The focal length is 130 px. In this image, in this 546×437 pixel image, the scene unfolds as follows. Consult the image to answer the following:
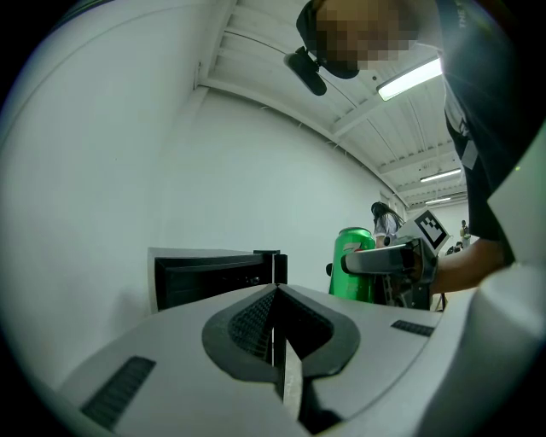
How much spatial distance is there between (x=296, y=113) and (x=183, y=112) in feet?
4.44

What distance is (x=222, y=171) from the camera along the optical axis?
43.16 inches

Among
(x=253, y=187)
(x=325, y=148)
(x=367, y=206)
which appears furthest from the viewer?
(x=367, y=206)

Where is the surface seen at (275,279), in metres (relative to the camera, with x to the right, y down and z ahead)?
(0.006, 0.228, 0.451)

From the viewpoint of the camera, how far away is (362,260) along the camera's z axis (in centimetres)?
11.9

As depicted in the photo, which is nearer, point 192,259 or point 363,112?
point 192,259

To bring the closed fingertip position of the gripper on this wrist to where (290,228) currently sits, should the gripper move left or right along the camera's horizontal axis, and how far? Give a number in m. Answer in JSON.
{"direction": "right", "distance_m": 0.174}

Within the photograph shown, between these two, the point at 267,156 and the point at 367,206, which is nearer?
the point at 267,156

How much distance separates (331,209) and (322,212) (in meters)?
0.19

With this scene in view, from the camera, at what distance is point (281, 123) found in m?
1.52

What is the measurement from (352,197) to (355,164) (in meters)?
0.85

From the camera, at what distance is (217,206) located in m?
1.04

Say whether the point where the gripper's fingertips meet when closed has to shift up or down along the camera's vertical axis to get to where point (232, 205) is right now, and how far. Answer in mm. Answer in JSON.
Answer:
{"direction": "up", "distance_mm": 168}

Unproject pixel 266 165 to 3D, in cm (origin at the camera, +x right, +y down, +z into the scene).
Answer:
(-7.3, -57.0, 132.4)

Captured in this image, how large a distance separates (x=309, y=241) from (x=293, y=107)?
6.108ft

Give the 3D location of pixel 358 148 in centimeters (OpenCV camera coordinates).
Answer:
(171.8, -139.7, 213.9)

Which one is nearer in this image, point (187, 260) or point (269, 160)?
point (187, 260)

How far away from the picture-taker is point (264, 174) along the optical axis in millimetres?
1301

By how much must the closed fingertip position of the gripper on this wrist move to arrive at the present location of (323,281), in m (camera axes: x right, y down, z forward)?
(0.633, 0.753, 1.378)

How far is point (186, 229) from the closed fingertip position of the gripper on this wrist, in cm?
104.5

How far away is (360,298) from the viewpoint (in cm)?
12.1

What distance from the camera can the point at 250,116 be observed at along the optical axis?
1.31 metres

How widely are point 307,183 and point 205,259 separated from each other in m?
1.51

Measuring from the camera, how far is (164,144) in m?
0.79

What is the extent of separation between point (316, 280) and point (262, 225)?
963 millimetres

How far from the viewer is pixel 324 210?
5.381 feet

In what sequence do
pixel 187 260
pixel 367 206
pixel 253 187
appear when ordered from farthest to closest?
1. pixel 367 206
2. pixel 253 187
3. pixel 187 260
